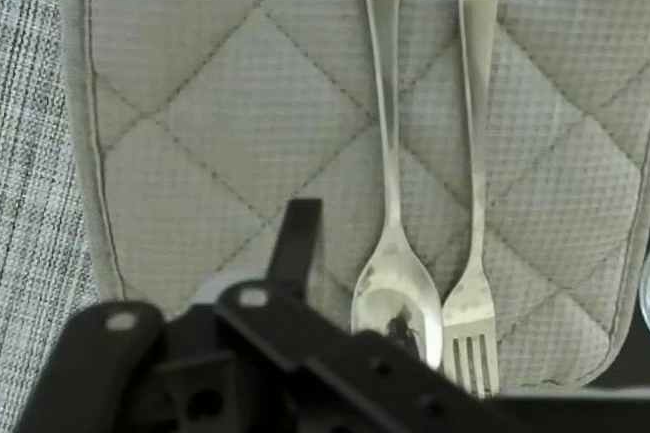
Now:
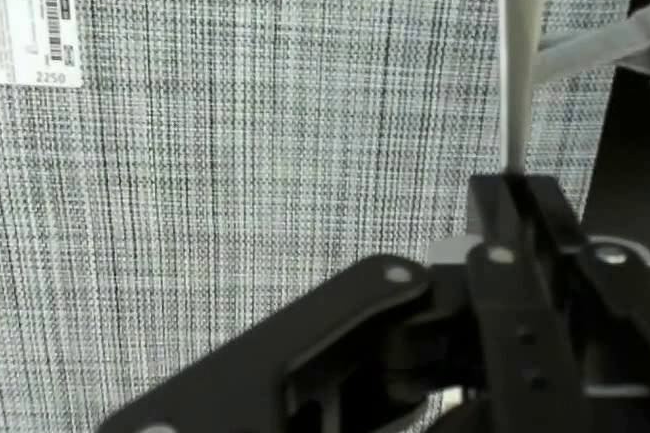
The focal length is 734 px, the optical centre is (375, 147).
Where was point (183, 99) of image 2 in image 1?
out of view
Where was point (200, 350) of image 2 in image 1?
out of view
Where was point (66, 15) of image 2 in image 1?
out of view
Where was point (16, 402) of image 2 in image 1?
out of view
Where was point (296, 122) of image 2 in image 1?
out of view
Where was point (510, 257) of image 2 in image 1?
on the gripper
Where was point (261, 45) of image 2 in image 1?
out of view
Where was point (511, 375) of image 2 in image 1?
on the gripper
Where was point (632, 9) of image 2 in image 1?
out of view
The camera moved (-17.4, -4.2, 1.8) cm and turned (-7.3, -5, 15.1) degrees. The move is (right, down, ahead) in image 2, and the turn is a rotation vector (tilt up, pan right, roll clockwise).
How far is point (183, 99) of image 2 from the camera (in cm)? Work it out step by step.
Same point in image 1: out of view, so can't triangulate
Estimated depth ≈ 31.9 cm
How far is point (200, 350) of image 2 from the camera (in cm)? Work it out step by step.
Same point in image 1: out of view, so can't triangulate
Estimated depth ≈ 37.6 cm
